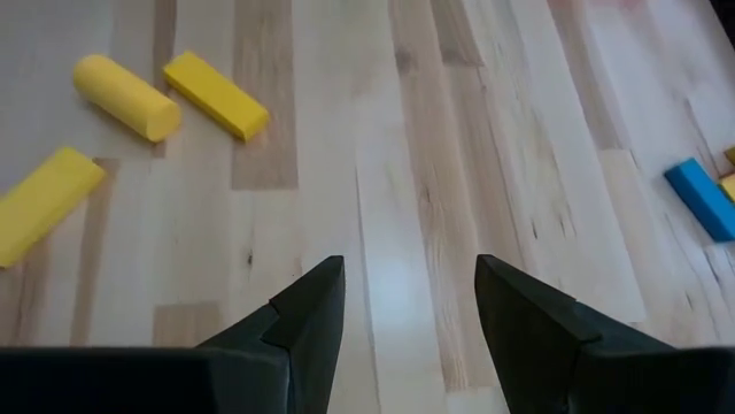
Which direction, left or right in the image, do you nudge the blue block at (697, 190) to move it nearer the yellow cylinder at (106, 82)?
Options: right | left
left
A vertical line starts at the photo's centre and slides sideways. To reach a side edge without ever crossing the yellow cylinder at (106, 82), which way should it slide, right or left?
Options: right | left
right
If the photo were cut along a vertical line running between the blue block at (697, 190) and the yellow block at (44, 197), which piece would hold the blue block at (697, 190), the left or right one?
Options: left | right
right
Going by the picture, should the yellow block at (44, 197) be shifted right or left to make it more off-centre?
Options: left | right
left
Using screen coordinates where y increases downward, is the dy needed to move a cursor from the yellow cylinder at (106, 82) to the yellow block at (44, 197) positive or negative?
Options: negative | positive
positive
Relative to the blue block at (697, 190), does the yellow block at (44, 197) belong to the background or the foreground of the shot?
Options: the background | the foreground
the foreground
